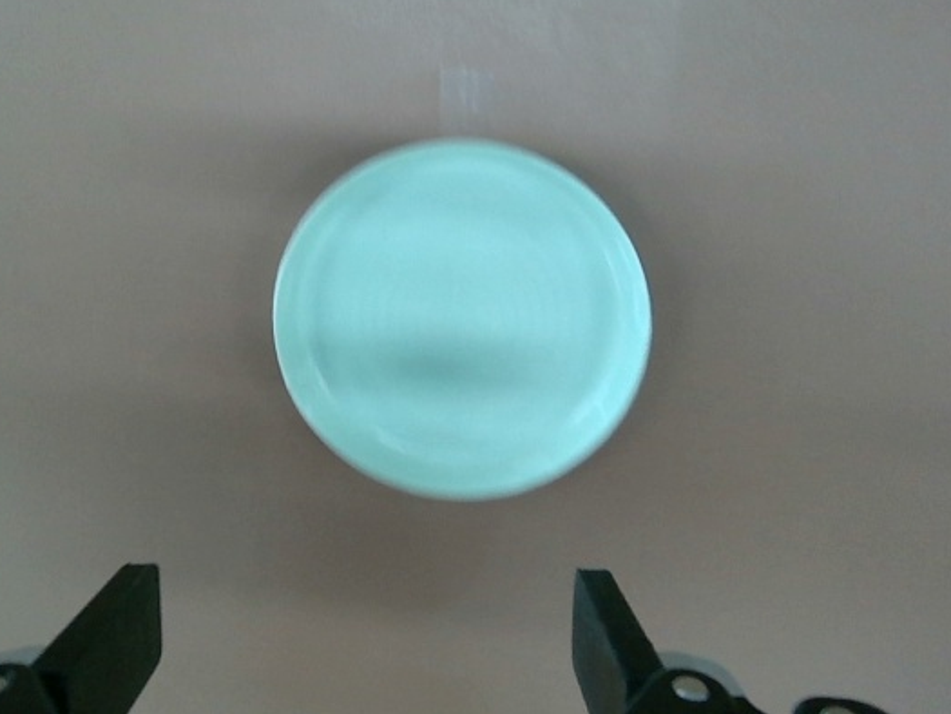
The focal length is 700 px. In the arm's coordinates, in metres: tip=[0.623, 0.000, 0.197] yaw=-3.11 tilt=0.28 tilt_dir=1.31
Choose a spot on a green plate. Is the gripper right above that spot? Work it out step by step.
Green plate: pixel (462, 292)
Going straight down, the gripper lands at: (424, 297)
Offset right in the image ≈ 0.019 m
Offset up in the image ≈ 0.002 m
Image right, in the arm's axes = (cos(yaw), sin(yaw)) = (cos(-3.11), sin(-3.11)) = (-1.000, -0.032)
Image up, in the arm's axes = (-sin(yaw), cos(yaw)) = (0.032, -1.000)
Move = offset right * image right + offset up * image up = 0.019 * (-1.000, -0.032) + 0.002 * (0.032, -1.000) = (-0.019, -0.003) m
New position = tip + move = (0.623, 0.000) + (-0.019, -0.003) = (0.604, -0.003) m
Distance to move = sqrt((-0.019)^2 + (-0.003)^2) = 0.019 m
Lined up (within 0.02 m)? 0.019 < 0.02, so yes
